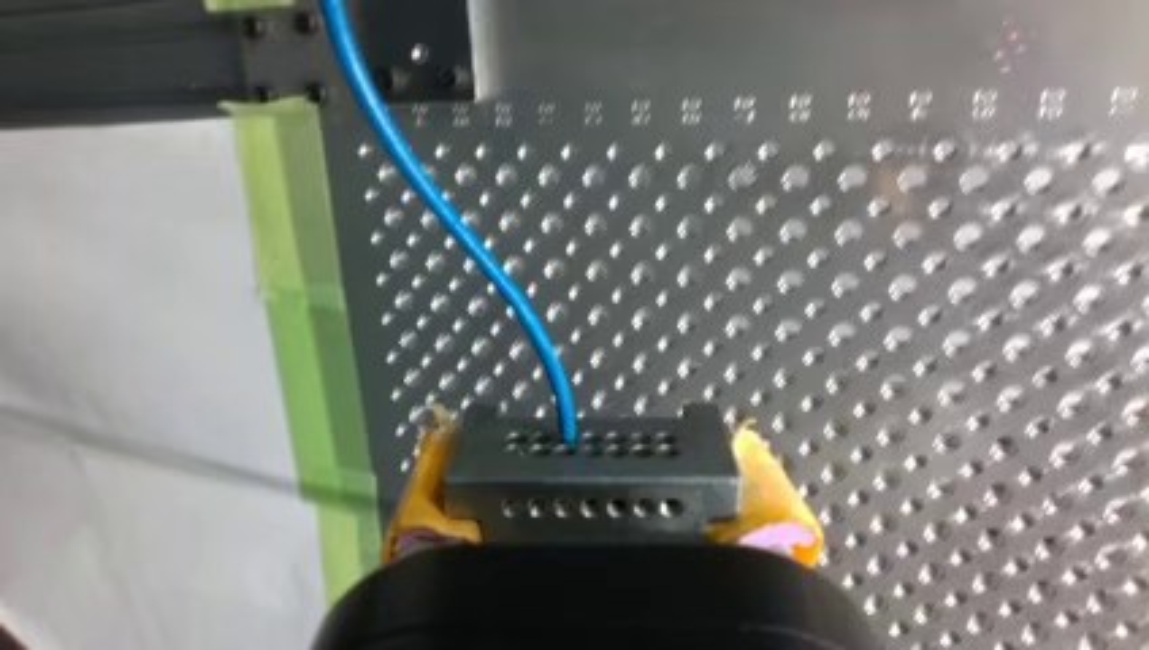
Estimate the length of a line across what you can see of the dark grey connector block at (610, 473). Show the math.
Physical span ~ 4.0 cm
Edges: (445, 475), (735, 472)
Span in the image = sqrt((735 - 445)**2 + (475 - 472)**2) = 290 px
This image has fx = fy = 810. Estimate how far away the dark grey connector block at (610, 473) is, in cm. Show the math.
Distance from the camera = focal length * physical span / span in the image = 810 * 4.0 / 290 = 11.2 cm
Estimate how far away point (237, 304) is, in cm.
43.2
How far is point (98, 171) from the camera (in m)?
0.44
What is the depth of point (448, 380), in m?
0.40
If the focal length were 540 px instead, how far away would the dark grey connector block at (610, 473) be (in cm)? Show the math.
Distance from the camera = focal length * physical span / span in the image = 540 * 4.0 / 290 = 7.4 cm
